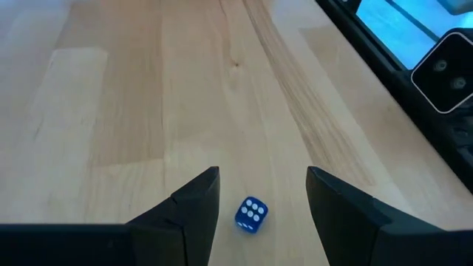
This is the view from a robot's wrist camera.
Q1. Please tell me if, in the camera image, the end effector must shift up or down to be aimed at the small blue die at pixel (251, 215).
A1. down

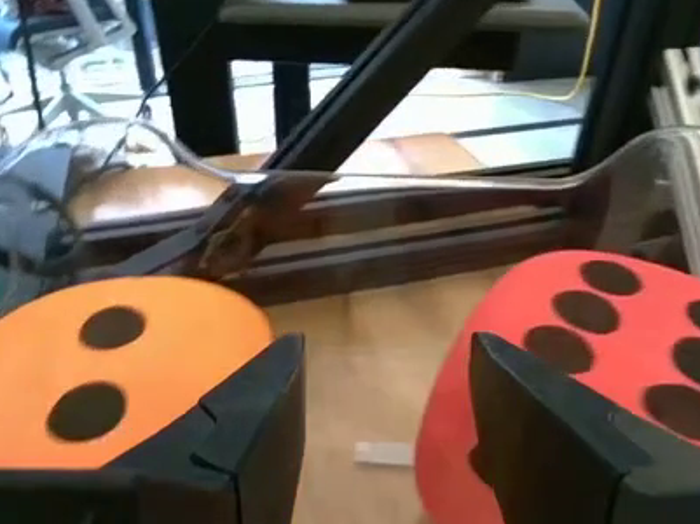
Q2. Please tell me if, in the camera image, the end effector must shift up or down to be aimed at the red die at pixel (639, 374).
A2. down

